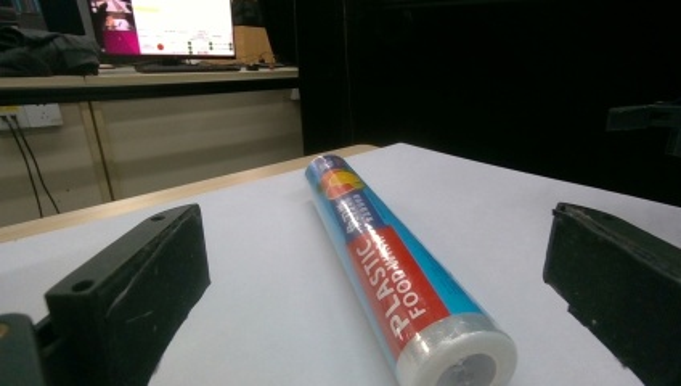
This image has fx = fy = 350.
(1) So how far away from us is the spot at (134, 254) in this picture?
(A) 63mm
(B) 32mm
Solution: (A) 63mm
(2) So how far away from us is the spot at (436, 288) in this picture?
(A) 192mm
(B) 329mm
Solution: (A) 192mm
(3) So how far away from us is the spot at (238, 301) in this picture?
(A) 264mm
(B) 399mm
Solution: (A) 264mm
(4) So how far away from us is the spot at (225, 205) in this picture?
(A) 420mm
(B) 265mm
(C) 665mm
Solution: (A) 420mm
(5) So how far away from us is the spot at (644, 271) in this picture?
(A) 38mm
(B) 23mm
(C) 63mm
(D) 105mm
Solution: (C) 63mm
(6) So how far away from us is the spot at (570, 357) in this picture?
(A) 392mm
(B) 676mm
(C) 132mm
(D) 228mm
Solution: (D) 228mm
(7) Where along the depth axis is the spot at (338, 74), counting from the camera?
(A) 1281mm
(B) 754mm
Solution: (A) 1281mm
